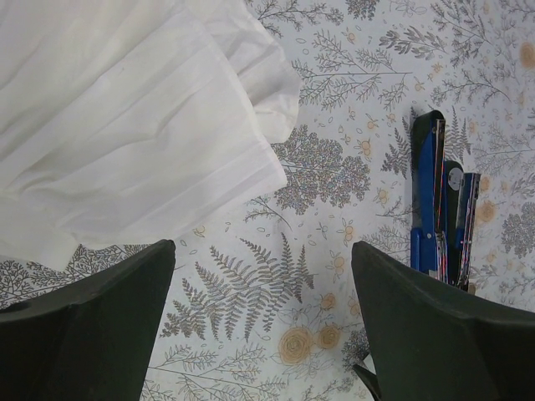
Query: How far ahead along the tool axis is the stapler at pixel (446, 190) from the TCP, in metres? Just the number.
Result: 0.182
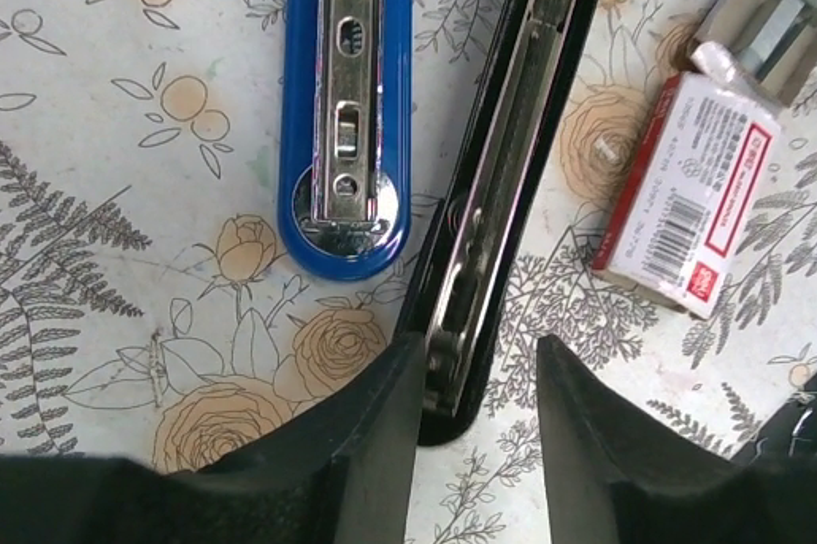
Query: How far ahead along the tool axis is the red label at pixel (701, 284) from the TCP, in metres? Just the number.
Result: 0.034
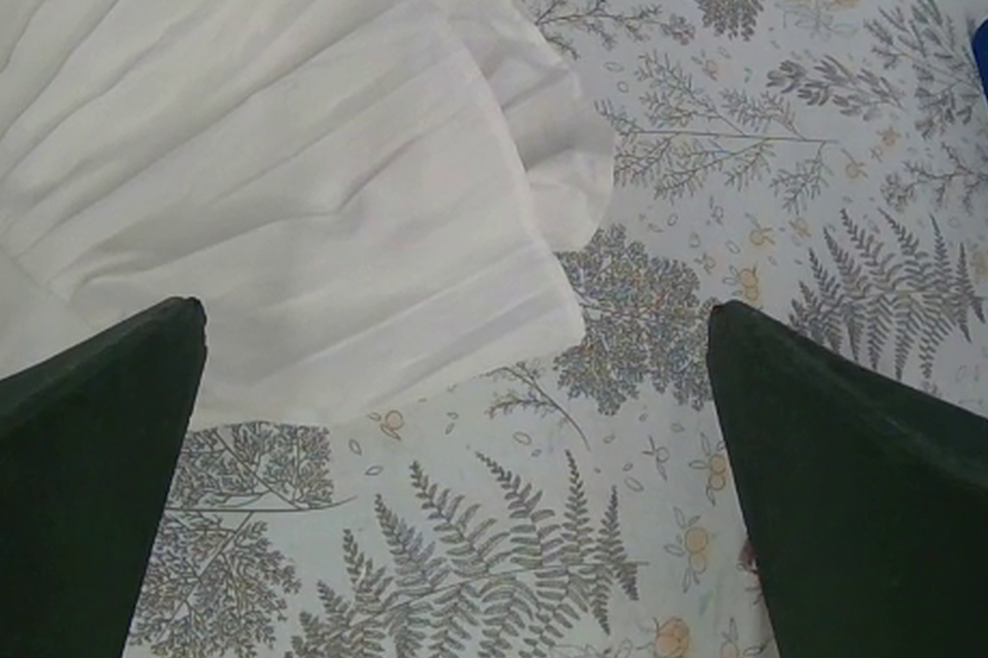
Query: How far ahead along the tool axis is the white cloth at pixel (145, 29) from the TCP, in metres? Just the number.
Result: 0.168
